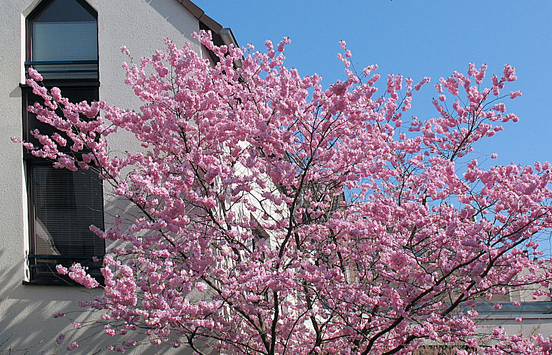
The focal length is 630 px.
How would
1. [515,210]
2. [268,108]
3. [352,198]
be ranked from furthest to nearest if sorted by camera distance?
[352,198] > [268,108] > [515,210]

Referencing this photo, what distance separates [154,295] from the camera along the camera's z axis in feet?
21.7

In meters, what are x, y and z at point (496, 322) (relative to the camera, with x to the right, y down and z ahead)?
(4.49, 2.94, 12.71)

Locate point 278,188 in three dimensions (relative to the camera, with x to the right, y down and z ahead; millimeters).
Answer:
(29, 121, 6980)

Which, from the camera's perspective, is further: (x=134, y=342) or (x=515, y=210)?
(x=134, y=342)

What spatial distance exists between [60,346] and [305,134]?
4.49m

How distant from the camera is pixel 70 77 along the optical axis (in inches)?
363

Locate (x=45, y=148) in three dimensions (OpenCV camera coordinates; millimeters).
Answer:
(-2804, -358, 7623)

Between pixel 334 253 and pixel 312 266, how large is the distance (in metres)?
1.09

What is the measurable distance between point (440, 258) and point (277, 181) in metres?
1.89

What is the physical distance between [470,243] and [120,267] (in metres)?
3.38

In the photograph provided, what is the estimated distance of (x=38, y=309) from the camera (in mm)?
8374

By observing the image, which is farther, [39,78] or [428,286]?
[39,78]

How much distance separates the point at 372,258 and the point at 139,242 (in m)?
2.57

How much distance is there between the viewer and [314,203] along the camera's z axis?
746 cm

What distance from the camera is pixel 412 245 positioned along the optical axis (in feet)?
22.0

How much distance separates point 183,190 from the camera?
6888 mm

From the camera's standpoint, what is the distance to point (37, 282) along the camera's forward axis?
332 inches

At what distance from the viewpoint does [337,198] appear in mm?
8398

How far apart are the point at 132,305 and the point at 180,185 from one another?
1.36 metres

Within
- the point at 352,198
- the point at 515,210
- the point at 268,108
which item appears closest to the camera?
the point at 515,210

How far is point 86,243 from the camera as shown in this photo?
8654 mm
